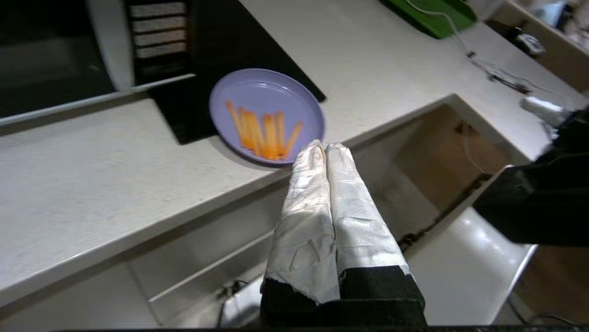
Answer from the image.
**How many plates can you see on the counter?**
One

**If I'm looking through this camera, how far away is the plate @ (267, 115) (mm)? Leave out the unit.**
537

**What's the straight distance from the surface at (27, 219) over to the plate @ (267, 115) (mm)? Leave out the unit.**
361

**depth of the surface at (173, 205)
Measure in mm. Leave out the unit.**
405

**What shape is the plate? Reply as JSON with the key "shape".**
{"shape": "round"}

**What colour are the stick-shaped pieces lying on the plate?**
Orange

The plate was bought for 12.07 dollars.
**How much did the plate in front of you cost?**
12.07 dollars

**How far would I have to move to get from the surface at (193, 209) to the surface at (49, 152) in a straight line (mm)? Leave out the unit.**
206

